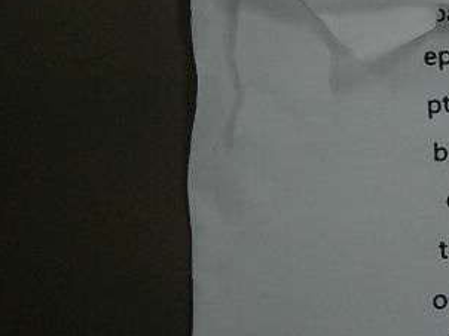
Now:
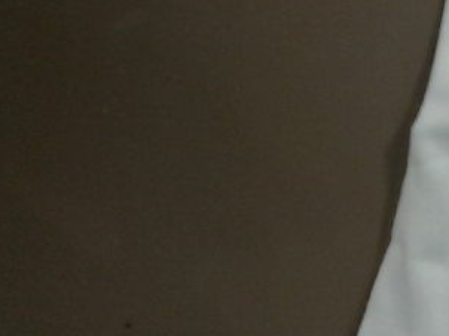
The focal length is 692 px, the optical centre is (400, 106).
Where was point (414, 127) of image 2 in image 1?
out of view
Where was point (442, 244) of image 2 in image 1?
out of view
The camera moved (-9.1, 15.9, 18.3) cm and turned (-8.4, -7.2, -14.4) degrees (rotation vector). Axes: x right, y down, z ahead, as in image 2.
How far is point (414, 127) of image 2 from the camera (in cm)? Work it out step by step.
Same point in image 1: out of view, so can't triangulate
Estimated depth: about 14.2 cm
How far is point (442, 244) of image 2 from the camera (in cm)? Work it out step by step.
Same point in image 1: out of view, so can't triangulate
Estimated depth: about 14.3 cm
